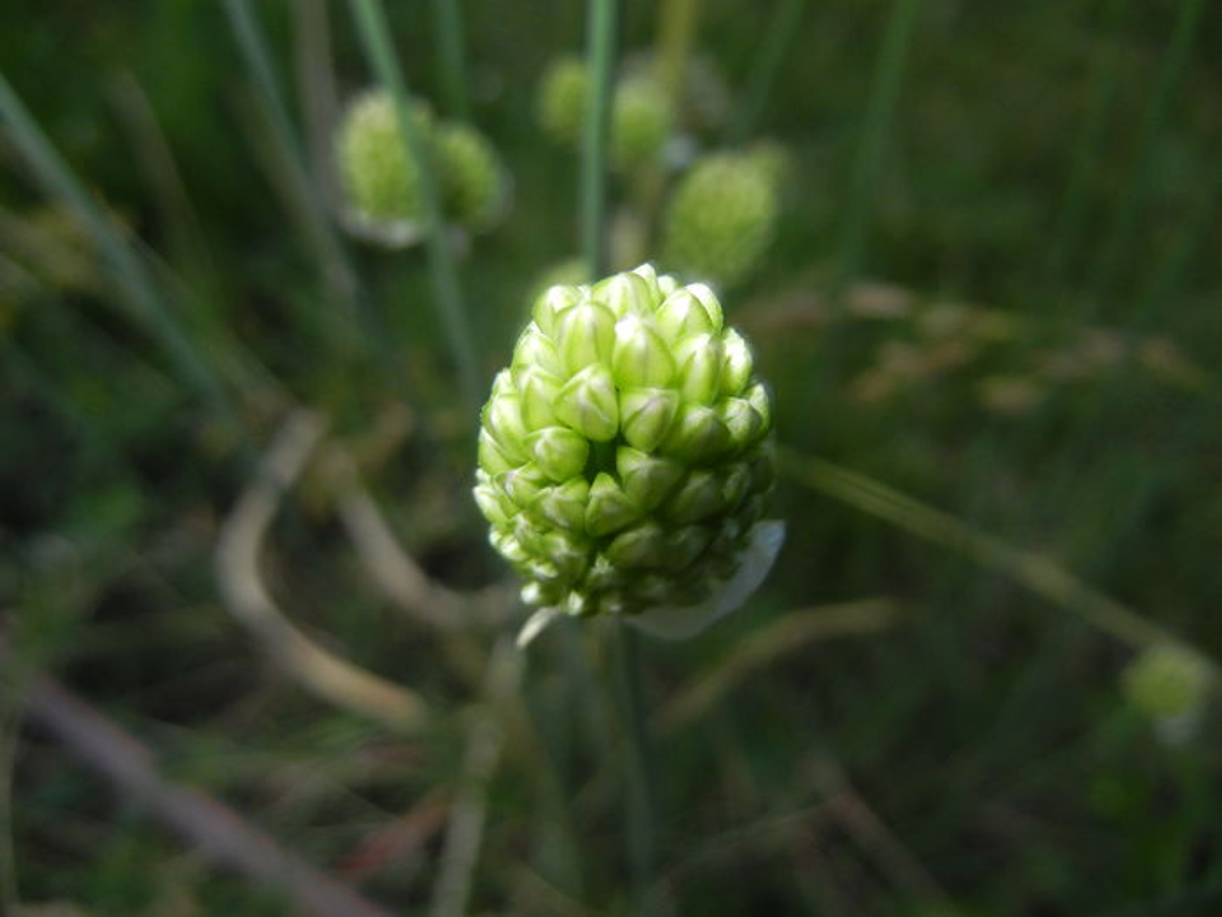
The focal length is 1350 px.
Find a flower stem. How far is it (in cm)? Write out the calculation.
Position in the image: (638, 772)
Edges: (627, 626), (645, 916)
Size in pixels = sqrt((645 - 627)^2 + (916 - 626)^2) = 291 px
Physical size: about 2.3 cm
Distance from the camera = focal length * physical size / size in pixels = 1350 * 2.3 / 291 = 10.7 cm
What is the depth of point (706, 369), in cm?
8.4
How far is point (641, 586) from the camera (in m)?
0.088
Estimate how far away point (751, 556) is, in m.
0.093
